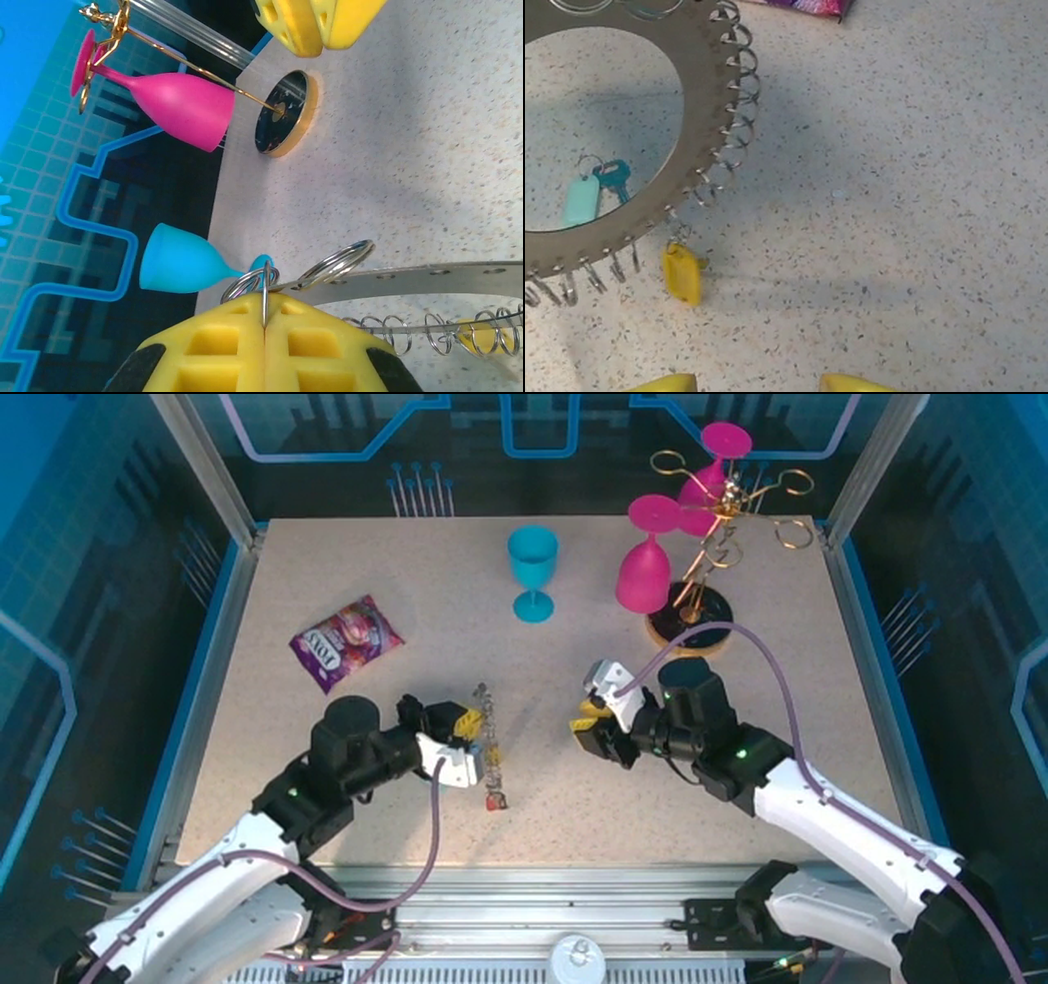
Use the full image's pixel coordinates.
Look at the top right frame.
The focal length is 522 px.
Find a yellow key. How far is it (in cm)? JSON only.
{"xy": [680, 274], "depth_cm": 28.5}
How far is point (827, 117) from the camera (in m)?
0.392
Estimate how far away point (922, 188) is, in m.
0.351
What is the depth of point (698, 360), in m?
0.284
